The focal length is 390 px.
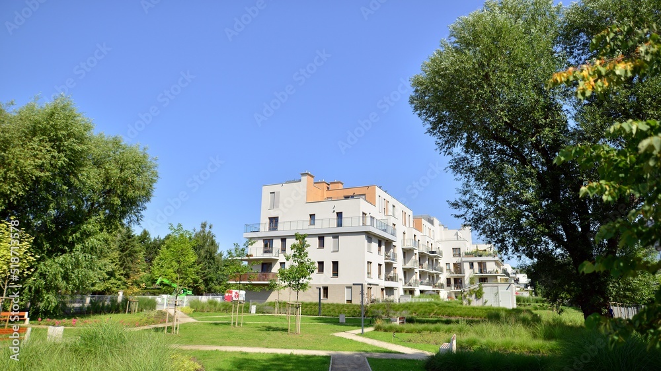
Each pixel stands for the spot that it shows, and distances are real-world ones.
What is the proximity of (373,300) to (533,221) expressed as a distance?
92.3 feet

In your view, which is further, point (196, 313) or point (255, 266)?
point (255, 266)

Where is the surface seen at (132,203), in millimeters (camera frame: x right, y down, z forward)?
(-14816, 1360, 29422)

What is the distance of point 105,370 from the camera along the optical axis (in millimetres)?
6965

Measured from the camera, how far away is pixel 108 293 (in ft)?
146

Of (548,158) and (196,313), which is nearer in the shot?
(548,158)

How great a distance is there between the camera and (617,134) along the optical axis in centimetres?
326

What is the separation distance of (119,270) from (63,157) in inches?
1127

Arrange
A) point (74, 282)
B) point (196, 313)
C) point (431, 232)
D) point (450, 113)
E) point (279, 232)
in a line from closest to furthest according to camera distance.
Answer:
point (450, 113), point (74, 282), point (196, 313), point (279, 232), point (431, 232)

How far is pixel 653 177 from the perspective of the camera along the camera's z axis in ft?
9.84

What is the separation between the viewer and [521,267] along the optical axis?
63.4 ft

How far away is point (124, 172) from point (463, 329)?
2436cm

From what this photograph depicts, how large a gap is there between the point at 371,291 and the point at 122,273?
95.6ft

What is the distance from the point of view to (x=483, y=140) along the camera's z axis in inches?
717

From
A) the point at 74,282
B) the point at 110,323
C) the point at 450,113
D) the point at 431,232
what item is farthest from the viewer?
the point at 431,232

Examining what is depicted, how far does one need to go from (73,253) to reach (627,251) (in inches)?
1162

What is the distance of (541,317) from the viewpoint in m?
18.3

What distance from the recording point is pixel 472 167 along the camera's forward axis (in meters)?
18.7

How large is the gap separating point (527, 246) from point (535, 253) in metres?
0.88

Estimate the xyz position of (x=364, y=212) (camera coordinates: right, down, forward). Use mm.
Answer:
(3799, 2988, 43875)

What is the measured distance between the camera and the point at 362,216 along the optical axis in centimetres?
4294

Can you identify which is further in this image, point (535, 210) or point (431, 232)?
point (431, 232)

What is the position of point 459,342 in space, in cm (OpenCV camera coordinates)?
(450, 549, 1369)
